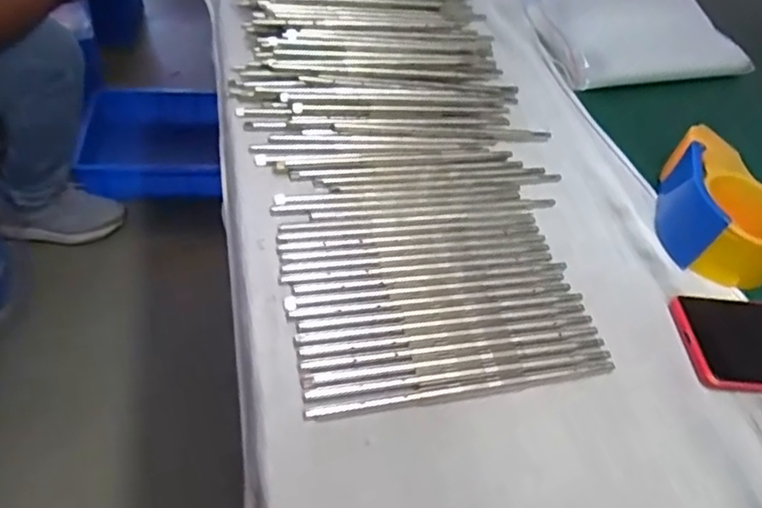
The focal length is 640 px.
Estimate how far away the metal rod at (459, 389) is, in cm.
42.1
